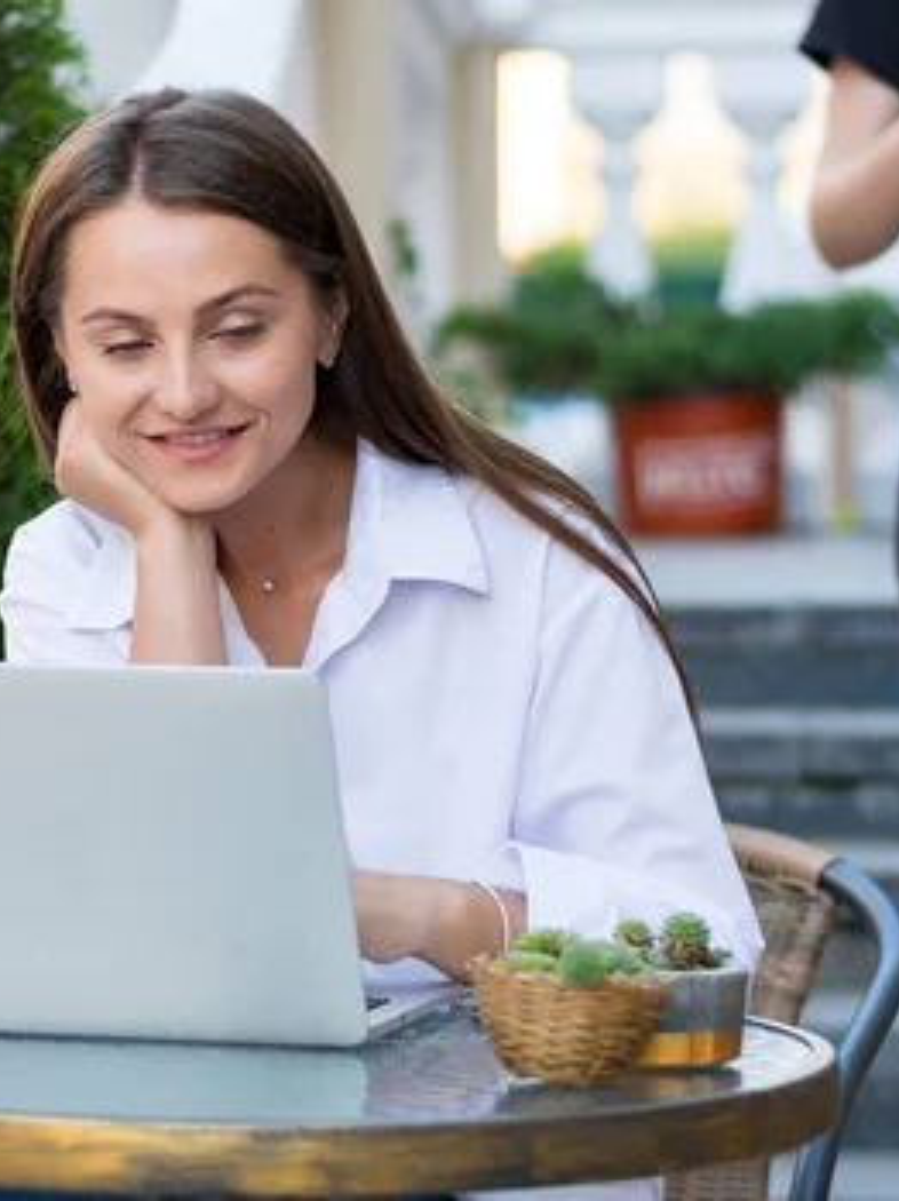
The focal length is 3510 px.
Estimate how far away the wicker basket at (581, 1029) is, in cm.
215.6
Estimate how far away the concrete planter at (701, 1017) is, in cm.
219.7
